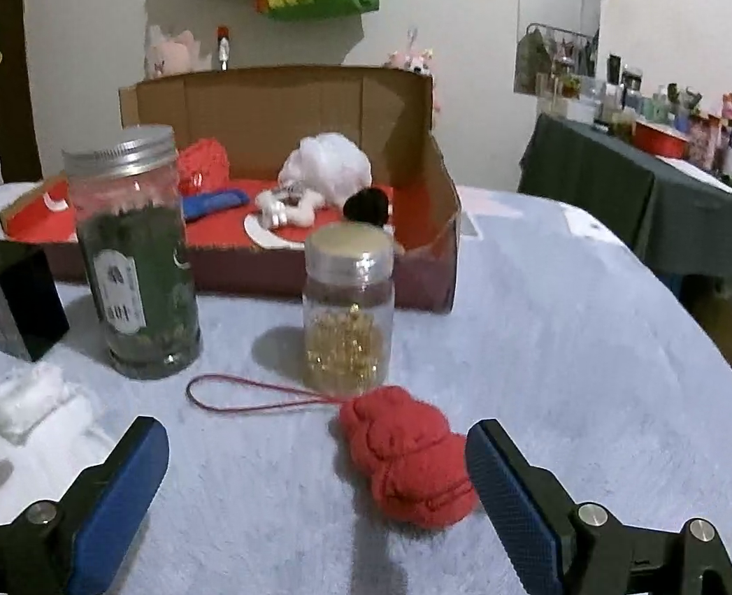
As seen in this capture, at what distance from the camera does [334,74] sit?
0.43 m

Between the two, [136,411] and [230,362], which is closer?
[136,411]

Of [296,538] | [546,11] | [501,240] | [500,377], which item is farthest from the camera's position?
[546,11]

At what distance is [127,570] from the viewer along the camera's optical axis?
0.12m

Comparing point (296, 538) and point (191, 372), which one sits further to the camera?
point (191, 372)

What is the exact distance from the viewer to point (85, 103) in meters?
1.20

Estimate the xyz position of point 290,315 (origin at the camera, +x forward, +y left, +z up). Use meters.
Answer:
(0.266, 0.047, -0.011)

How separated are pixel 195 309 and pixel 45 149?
1.68 meters

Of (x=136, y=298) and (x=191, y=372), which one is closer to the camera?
(x=136, y=298)

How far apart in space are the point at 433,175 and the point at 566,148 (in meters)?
0.88

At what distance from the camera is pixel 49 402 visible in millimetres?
172

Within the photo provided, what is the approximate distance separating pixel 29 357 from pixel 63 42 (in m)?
1.55

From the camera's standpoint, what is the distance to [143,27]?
1076 millimetres

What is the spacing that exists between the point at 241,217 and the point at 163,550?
1.027 feet

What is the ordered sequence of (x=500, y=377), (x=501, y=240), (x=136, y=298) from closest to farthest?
1. (x=136, y=298)
2. (x=500, y=377)
3. (x=501, y=240)

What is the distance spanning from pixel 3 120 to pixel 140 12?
631 mm

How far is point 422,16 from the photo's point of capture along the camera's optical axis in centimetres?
108.6

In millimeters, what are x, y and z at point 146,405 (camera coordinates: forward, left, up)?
(192, 109, -54)

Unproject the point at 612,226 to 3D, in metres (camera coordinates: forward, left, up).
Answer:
(0.812, -0.531, 0.152)

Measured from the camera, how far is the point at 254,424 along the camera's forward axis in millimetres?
191

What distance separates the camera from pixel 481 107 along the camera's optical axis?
4.033ft

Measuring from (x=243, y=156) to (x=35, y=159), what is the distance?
56.44 inches

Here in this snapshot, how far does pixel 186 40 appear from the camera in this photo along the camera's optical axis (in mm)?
1088
